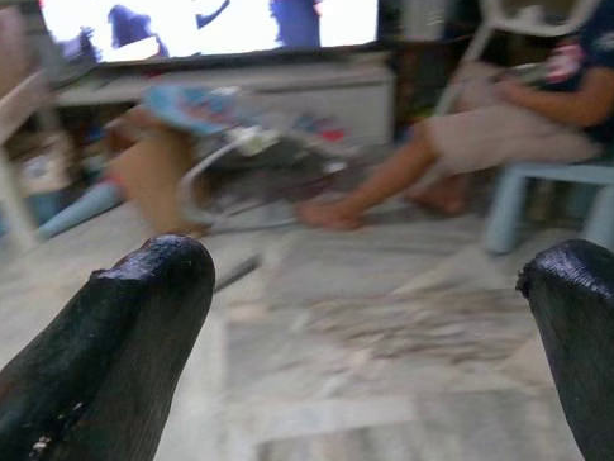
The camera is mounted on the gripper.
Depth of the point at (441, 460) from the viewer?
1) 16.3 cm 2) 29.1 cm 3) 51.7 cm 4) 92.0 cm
4)
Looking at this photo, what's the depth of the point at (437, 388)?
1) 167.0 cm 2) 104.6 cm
2)
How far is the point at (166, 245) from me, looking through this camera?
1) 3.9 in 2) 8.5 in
1)
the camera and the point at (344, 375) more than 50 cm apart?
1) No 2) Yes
2)
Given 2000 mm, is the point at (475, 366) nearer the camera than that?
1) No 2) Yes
2)
